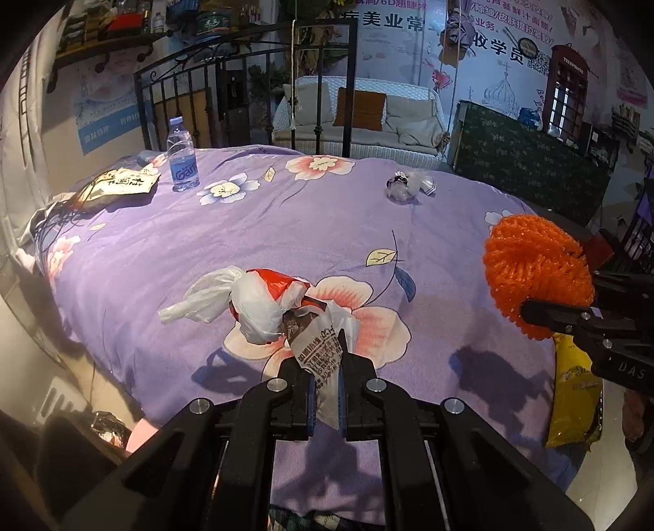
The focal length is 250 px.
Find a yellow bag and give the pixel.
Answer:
(574, 392)

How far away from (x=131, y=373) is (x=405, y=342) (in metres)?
0.303

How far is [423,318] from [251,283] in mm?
199

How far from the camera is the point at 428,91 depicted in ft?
4.587

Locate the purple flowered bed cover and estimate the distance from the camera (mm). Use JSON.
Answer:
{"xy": [285, 229], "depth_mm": 366}

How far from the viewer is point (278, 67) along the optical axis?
178.5 centimetres

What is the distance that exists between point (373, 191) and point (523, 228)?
36.9 cm

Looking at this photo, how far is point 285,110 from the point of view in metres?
1.499

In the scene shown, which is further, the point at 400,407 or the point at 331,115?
the point at 331,115

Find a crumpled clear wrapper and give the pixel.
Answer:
(407, 186)

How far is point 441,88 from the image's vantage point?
1787mm

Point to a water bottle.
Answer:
(181, 155)

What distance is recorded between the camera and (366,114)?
1582 mm

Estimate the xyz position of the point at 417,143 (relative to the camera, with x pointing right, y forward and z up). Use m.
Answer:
(0.537, 1.300, 0.791)

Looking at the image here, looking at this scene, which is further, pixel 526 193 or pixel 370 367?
pixel 526 193

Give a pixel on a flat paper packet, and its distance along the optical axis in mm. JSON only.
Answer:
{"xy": [122, 184], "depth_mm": 433}

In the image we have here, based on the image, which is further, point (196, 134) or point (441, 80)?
point (441, 80)

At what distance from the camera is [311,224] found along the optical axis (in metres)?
0.378

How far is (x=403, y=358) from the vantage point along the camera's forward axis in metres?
0.206

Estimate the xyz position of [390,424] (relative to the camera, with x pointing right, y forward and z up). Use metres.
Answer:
(0.017, 0.060, -0.042)

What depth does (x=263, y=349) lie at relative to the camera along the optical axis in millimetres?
209

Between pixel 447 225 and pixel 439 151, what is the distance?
3.897ft
